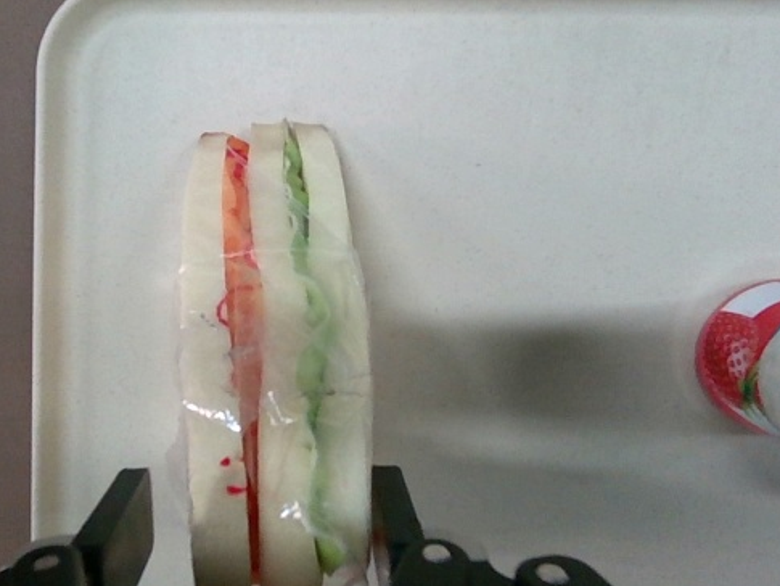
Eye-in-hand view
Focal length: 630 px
- Could you estimate how far the flat cream-beige tray near (552,160) is from the camera?
- Roughly 206mm
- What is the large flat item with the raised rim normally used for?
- Carrying or holding food
- Vertically, in the gripper's view, how far is the flat cream-beige tray near (552,160) from the jaws' center line?
- 79mm up
- Could you tell me how far to the left or right the flat cream-beige tray near (552,160) is from the fingers?
- 96mm right
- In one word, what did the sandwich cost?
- Unknown
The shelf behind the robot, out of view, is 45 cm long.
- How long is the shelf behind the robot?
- 45 cm
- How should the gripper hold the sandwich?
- Gently, without squeezing it flat
